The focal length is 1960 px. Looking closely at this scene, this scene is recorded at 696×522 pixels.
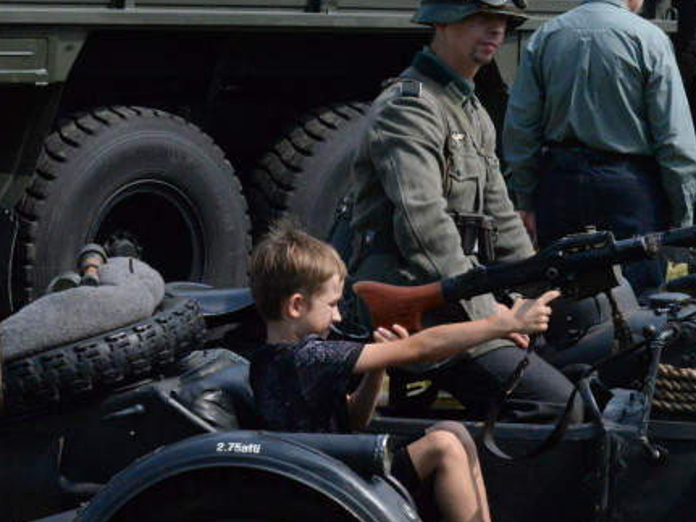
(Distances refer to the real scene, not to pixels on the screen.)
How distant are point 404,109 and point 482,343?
2.38ft

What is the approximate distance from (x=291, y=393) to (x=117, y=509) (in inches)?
18.2

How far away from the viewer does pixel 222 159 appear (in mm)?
8357

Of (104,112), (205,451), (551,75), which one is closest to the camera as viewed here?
(205,451)

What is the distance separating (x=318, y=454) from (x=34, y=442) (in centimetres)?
73

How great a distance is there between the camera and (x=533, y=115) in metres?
6.72

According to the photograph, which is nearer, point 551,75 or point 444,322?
point 444,322

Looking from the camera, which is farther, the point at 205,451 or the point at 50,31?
the point at 50,31

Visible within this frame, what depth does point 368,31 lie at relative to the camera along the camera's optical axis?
8.67 meters

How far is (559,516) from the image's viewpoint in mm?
4148

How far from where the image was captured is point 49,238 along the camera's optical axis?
7.89 metres

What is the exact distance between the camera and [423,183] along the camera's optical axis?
4474 millimetres

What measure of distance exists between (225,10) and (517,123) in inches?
73.0

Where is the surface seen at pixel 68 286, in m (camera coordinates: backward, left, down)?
(-4.44, 0.62, 0.06)

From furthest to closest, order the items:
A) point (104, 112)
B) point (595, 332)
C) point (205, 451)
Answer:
point (104, 112)
point (595, 332)
point (205, 451)

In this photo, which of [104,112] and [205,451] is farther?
[104,112]

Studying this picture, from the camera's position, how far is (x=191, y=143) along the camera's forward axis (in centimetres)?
825

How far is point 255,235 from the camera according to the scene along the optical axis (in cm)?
880

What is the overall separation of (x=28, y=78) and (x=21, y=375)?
3669mm

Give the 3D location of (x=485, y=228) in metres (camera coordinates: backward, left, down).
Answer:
(-4.72, -0.33, -0.08)

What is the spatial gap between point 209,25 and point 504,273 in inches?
167

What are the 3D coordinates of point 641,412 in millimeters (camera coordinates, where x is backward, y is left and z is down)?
(-4067, -616, 319)

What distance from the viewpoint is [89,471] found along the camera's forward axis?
4.30m
